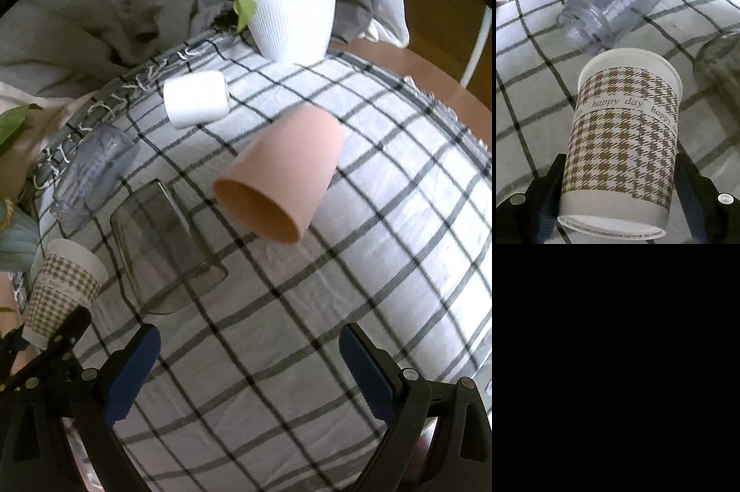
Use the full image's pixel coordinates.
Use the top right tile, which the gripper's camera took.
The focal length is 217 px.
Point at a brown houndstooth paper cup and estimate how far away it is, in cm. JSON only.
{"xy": [624, 142], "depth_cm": 9.1}
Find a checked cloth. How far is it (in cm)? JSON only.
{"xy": [518, 110], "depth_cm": 20.1}
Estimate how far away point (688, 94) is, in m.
0.190
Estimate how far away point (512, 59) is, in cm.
22.9
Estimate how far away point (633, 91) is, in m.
0.103
